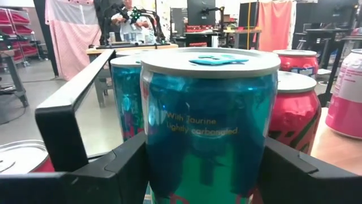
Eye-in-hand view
> The blue can at (206, 122): does the gripper go up or down in its camera picture to point straight at it? Answer in a sentence.
Seen from the hand camera, aiming at the blue can at (206, 122) calls for a shift up.
